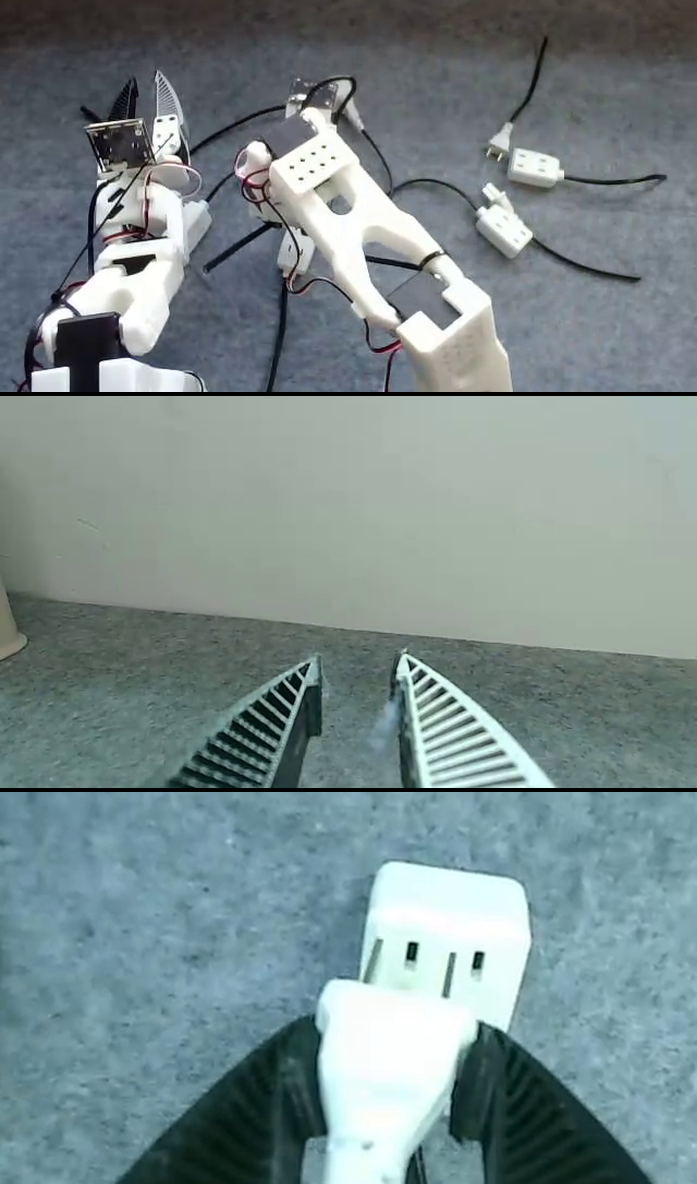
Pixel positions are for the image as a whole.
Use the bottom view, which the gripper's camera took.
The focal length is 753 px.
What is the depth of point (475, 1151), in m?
0.18
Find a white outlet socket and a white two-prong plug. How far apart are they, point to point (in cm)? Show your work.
White outlet socket: at (449, 931), depth ~ 13.2 cm
White two-prong plug: at (387, 1072), depth ~ 11.6 cm
Gap in the image plane ~ 2.3 cm
Depth gap = 13.2 - 11.6 = 1.6 cm
Straight-line distance = sqrt(gap in the image plane**2 + depth gap**2) = sqrt(2.3**2 + 1.6**2) = 2.8 cm
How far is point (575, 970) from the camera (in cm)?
16.0
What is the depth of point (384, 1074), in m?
0.12
